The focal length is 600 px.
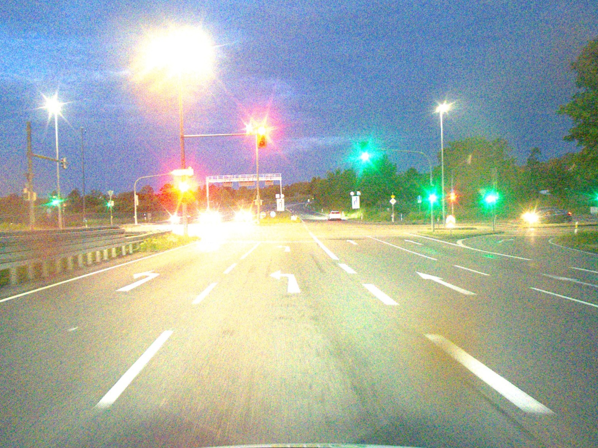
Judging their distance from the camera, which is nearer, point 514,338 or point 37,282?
point 514,338

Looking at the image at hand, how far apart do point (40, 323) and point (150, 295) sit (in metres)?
3.44

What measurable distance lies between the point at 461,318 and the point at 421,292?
10.5ft

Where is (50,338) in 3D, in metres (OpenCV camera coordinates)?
(-3.13, 1.37, 7.54)

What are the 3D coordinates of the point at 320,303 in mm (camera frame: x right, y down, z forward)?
(393, 1363, 10904)

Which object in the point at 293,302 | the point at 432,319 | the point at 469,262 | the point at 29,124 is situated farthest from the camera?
the point at 29,124

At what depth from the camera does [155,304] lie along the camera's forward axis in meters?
10.6

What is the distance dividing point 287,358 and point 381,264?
13486 mm

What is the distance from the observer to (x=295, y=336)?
7.86m

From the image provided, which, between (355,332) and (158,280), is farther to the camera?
(158,280)

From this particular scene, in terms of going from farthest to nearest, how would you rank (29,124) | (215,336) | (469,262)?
(29,124) → (469,262) → (215,336)

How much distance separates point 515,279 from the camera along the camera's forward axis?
15330mm

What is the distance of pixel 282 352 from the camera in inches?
271

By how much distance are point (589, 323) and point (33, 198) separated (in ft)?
141

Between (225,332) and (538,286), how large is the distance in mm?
8709

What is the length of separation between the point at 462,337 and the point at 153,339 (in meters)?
3.98

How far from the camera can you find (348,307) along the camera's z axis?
1049 cm

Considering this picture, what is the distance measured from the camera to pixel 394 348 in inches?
287

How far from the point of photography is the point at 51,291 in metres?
12.3

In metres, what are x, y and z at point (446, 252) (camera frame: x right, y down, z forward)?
(6.37, 1.18, 26.27)

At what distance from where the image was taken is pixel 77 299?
11.0 meters

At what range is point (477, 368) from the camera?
6.27m

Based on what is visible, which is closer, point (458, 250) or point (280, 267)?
point (280, 267)
